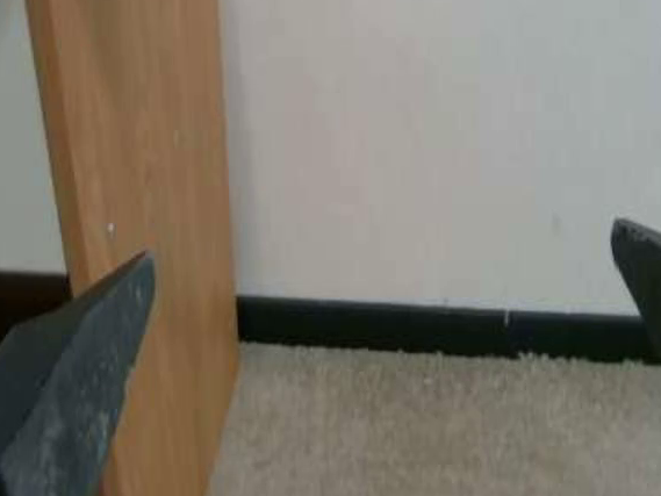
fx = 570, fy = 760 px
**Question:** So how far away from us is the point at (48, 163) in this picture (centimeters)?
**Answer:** 32.6 cm

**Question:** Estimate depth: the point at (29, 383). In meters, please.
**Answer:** 0.087 m

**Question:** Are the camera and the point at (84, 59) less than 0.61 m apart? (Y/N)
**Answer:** Y

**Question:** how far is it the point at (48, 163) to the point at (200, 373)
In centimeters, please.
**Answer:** 28.1 cm

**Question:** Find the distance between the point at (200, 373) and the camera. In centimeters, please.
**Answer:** 57.3 cm

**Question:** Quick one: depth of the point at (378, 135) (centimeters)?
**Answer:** 69.6 cm

